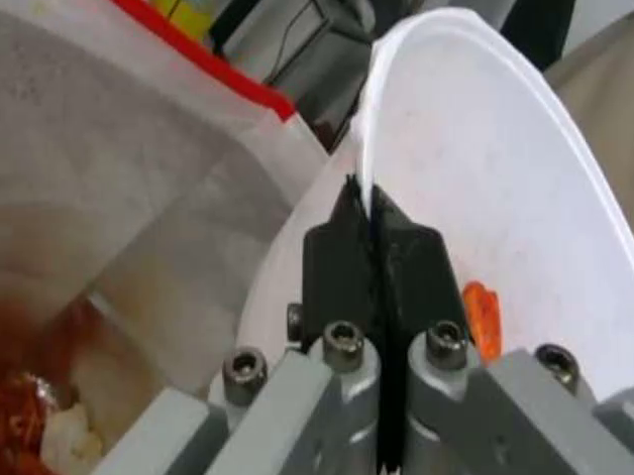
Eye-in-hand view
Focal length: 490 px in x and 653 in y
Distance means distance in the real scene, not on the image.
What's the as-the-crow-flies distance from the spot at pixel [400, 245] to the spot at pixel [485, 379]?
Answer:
about 4.0 cm
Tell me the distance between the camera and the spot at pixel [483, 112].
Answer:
about 20.6 cm
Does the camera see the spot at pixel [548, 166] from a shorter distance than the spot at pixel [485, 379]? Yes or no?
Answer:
no
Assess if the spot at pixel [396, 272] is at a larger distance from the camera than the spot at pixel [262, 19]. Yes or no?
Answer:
no
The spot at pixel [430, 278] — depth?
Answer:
about 10.6 cm
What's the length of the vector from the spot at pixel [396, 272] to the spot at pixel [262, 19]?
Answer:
about 165.4 cm
